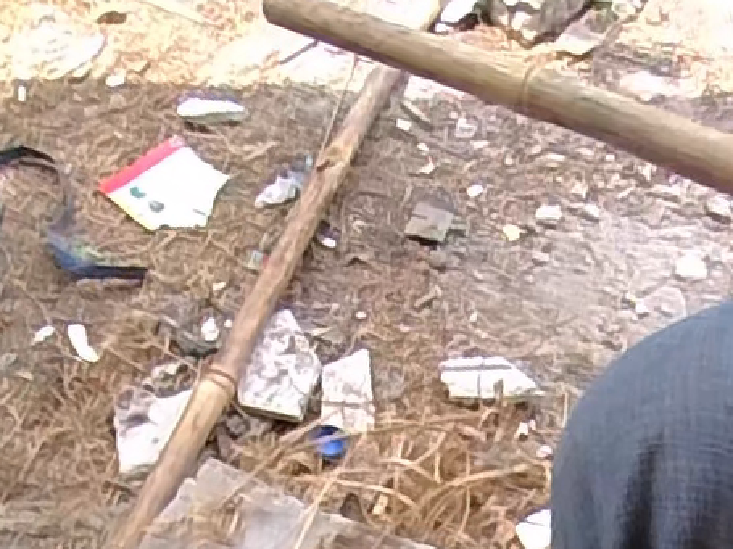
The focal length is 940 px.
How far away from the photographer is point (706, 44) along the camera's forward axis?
3.624ft

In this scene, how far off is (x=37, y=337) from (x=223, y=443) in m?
0.234

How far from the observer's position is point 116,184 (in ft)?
3.439

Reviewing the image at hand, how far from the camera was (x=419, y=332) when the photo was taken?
87.3 centimetres

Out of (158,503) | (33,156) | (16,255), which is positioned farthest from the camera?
(33,156)

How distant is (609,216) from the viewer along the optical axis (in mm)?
944

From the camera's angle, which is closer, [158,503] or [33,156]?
[158,503]

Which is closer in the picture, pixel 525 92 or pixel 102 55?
pixel 525 92

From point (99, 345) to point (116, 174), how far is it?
24.1cm

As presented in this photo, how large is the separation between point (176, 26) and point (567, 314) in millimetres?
687

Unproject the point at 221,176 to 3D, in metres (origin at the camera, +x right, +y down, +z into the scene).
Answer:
(-0.160, -0.109, 1.042)

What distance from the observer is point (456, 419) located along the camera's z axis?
79.4cm

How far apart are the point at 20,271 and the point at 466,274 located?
0.456 meters

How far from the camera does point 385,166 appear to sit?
3.355 ft

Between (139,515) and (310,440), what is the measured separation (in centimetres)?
14.8

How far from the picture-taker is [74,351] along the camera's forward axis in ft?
2.970

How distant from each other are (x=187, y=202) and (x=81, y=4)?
447 millimetres

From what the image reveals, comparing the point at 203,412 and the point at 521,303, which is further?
the point at 521,303

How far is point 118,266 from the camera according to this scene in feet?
3.146

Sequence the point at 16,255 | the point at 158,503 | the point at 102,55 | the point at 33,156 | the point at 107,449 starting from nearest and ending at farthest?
the point at 158,503, the point at 107,449, the point at 16,255, the point at 33,156, the point at 102,55

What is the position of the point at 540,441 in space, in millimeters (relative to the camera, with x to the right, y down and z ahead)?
(145, 140, 780)

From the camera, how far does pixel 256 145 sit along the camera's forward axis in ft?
3.494

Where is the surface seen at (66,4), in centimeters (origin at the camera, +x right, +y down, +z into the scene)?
(-41.2, -37.2, 129.7)
